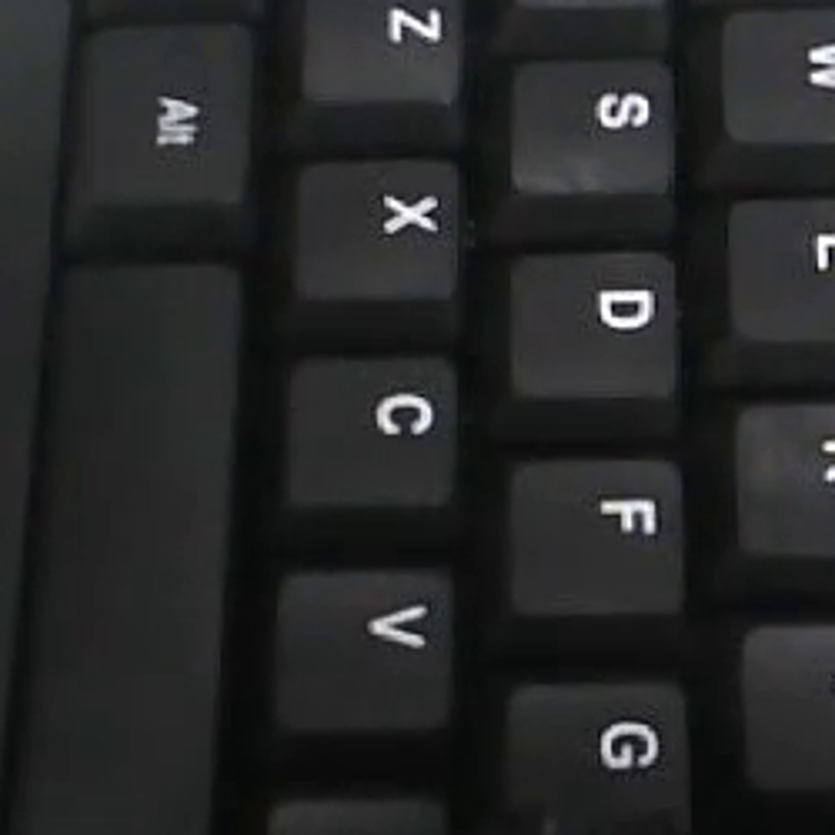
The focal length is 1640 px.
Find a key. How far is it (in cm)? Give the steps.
Pixel: (161, 172)
Endpoints: (160, 31), (160, 252)
Span in the image = 252 − 31 = 221 px
Real span ≈ 2.1 cm
Depth = focal length × real span / span in the image = 1640 × 2.1 / 221 = 15.6 cm
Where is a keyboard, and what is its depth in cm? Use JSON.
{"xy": [783, 339], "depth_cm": 14.0}
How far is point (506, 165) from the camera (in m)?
0.15
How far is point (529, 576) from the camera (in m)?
0.14
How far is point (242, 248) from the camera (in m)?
0.15
